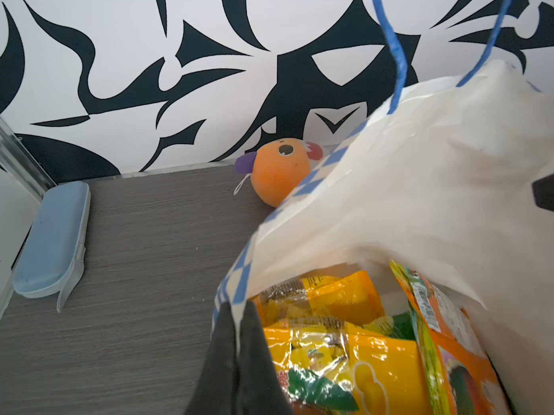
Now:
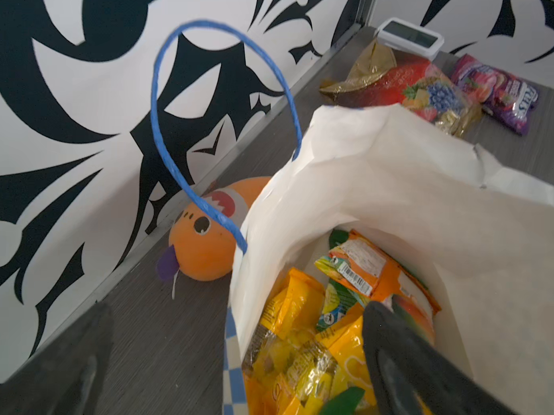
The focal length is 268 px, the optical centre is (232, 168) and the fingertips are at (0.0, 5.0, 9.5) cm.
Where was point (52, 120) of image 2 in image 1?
[236, 8]
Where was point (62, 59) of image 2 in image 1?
out of view
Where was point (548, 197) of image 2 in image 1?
out of view
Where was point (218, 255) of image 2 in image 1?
[282, 178]
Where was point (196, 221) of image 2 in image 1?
[282, 145]
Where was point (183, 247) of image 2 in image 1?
[262, 159]
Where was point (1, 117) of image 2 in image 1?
out of view
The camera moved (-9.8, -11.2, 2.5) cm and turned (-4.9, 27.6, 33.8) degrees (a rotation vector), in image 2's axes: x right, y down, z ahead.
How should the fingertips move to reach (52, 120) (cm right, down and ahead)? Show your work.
Match in image 1: (236, 8)
Lens distortion: small, but non-square pixels can throw off triangulation
Depth ≈ 26.7 cm
Right of the camera ≈ -18.0 cm
Down from the camera ≈ -4.5 cm
Offset = (right, down, depth) - fingertips = (-18.0, -4.5, 26.7) - (0.0, 5.0, 9.5) = (-18.0, -9.5, 17.2) cm
Is that point where the fingertips would close? no
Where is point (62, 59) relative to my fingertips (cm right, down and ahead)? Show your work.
Match in image 1: out of view, so can't triangulate
Depth ≈ 24.7 cm
Right of the camera ≈ -15.8 cm
Down from the camera ≈ -9.5 cm
Offset = (right, down, depth) - fingertips = (-15.8, -9.5, 24.7) - (0.0, 5.0, 9.5) = (-15.8, -14.5, 15.2) cm
Is that point where the fingertips would close? no
